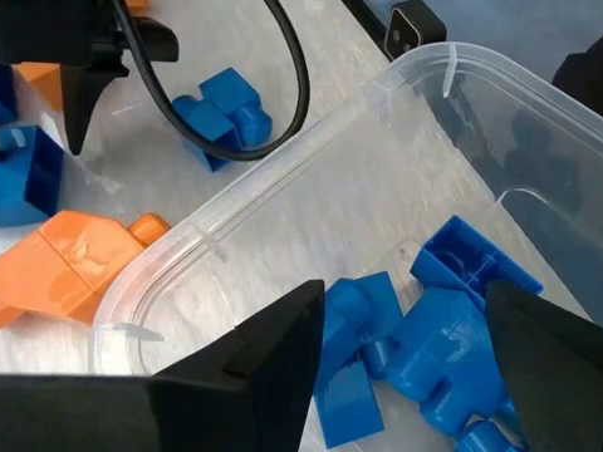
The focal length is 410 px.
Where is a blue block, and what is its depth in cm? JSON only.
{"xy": [348, 412], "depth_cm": 21.4}
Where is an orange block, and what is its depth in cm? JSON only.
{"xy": [49, 276], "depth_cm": 24.2}
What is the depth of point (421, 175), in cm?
32.1
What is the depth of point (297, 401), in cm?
8.1
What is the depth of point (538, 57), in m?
1.537
